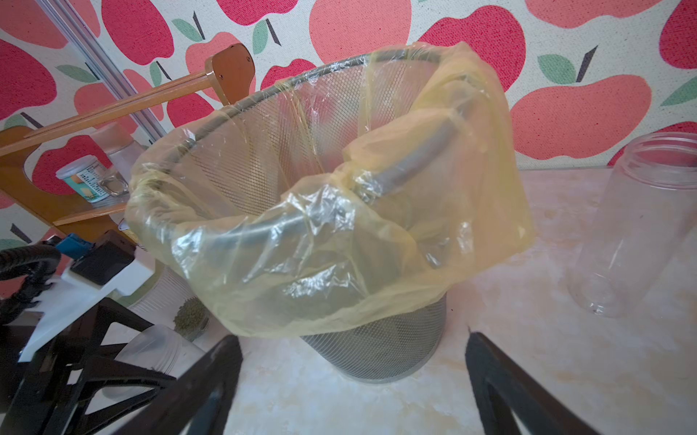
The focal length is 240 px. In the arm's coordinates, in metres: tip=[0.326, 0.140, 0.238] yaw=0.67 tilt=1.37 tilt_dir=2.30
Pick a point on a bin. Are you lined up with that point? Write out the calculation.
Bin: pixel (377, 357)
Spot straight below the gripper: below the image
Error right in the image ≈ -0.015 m
Error up in the image ≈ 0.058 m
Image right, in the arm's axes = (cos(yaw), sin(yaw)) = (cos(0.67), sin(0.67)) = (0.784, 0.621)
Image up, in the arm's axes = (-sin(yaw), cos(yaw)) = (-0.621, 0.784)
Move = error right × image right + error up × image up = -0.015 × (0.784, 0.621) + 0.058 × (-0.621, 0.784) = (-0.048, 0.036) m
New position = tip + move = (0.326, 0.140) + (-0.048, 0.036) = (0.278, 0.176) m
Length of the move = √((-0.048)² + 0.036²) = 0.060 m
Lined up (within 0.02 m)? 0.060 ≥ 0.02, so no
